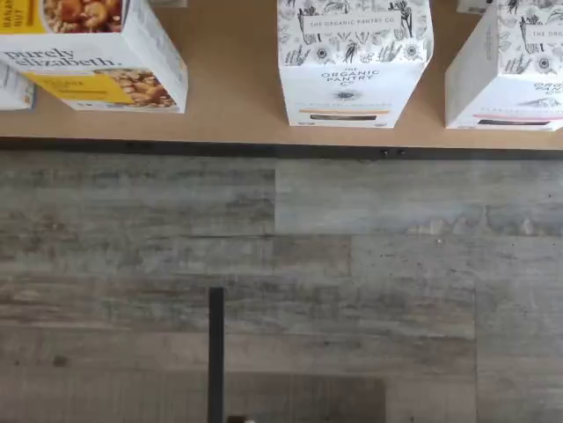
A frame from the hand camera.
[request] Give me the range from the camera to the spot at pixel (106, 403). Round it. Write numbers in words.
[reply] Sixty-seven centimetres.
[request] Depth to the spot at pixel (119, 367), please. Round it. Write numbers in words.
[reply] Sixty-seven centimetres.
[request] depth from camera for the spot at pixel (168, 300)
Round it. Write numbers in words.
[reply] Sixty-seven centimetres.
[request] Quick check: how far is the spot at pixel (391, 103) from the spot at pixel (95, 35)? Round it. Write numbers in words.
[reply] Twenty-seven centimetres.
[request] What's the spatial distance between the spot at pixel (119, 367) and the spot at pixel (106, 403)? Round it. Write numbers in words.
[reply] Five centimetres.
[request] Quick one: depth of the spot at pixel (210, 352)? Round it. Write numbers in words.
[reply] Sixty-six centimetres.
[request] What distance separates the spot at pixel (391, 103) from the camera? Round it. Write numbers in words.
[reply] Fifty-two centimetres.
